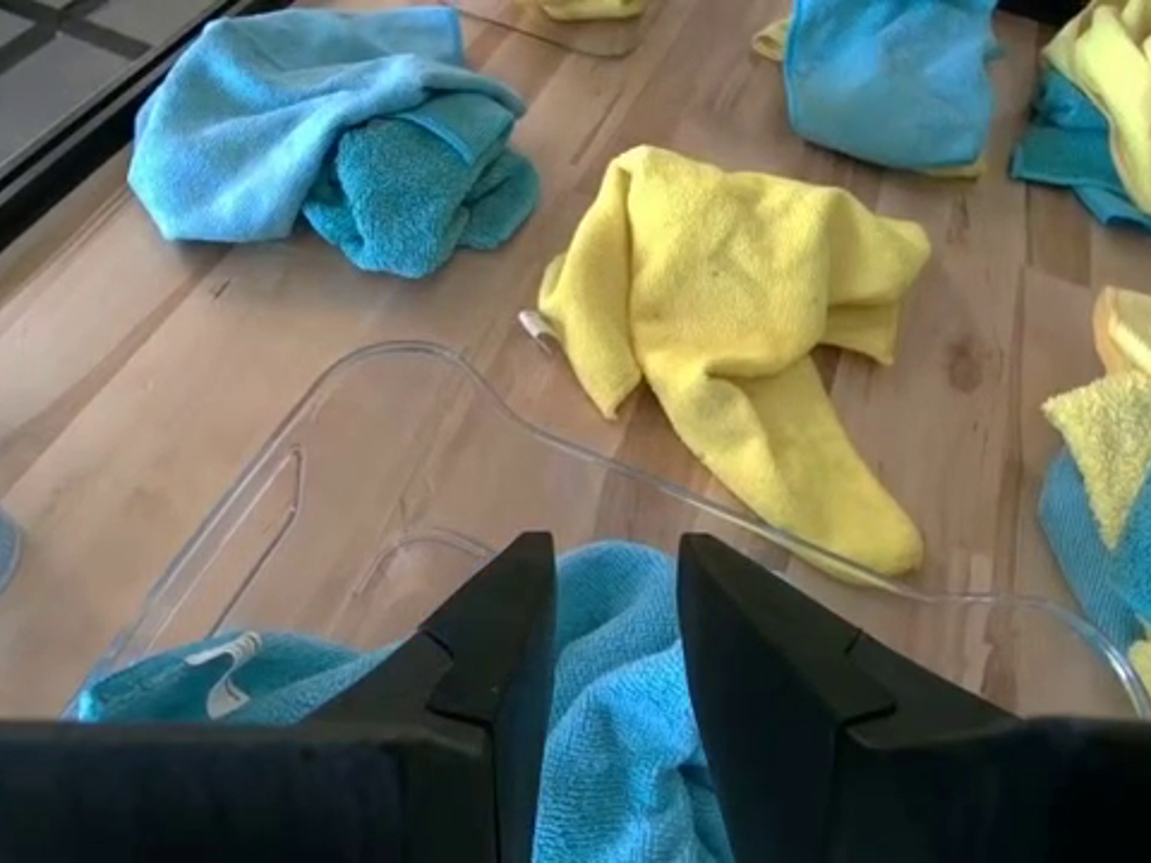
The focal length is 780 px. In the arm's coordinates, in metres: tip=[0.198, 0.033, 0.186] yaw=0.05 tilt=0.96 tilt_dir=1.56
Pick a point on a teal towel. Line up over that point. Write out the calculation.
Teal towel: pixel (607, 696)
Where the gripper would land: (532, 815)
Error right in the picture ≈ 0.017 m
Error up in the picture ≈ 0.022 m
Picture right, in the arm's axes = (cos(yaw), sin(yaw)) = (cos(0.05), sin(0.05)) = (0.999, 0.050)
Picture up, in the arm's axes = (-sin(yaw), cos(yaw)) = (-0.050, 0.999)
Move = error right × picture right + error up × picture up = 0.017 × (0.999, 0.050) + 0.022 × (-0.050, 0.999) = (0.016, 0.023) m
New position = tip + move = (0.198, 0.033) + (0.016, 0.023) = (0.214, 0.056) m
Distance to move = √(0.016² + 0.023²) = 0.028 m
Already lined up (within 0.02 m)? 0.028 ≥ 0.02, so no
